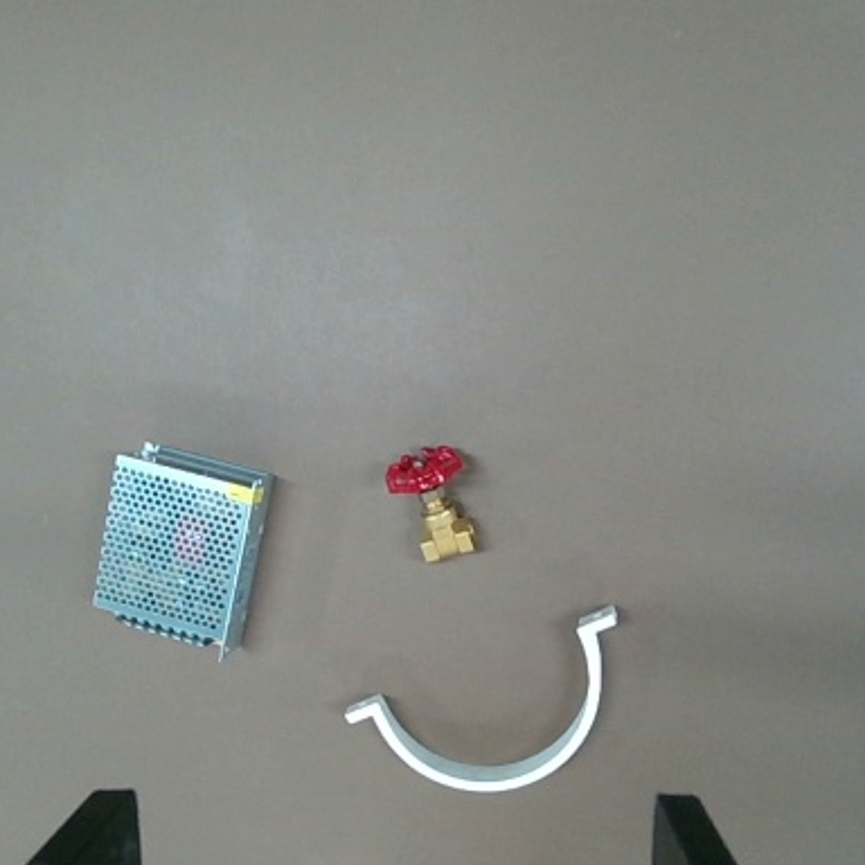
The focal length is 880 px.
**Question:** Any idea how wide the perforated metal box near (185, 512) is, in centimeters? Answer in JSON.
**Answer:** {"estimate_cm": 10.8}

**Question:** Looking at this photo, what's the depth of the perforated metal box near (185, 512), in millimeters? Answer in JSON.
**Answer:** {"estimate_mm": 591}

